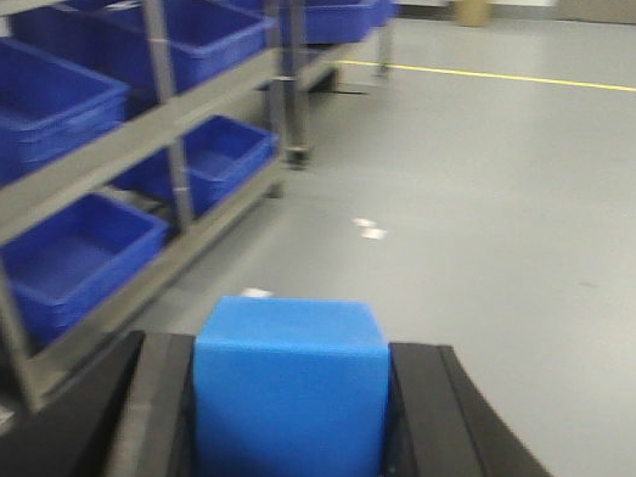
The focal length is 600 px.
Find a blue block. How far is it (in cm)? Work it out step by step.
Pixel: (293, 372)
Opposite edges: (196, 408), (385, 418)
Size in the image = √((385 - 196)² + (418 - 408)²) = 189 px
True size ≈ 3.3 cm
Distance = focal length · true size / size in the image = 600 · 3.3 / 189 = 10.5 cm
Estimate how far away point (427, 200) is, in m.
2.241
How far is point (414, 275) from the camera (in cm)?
184.2
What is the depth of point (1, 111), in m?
1.496
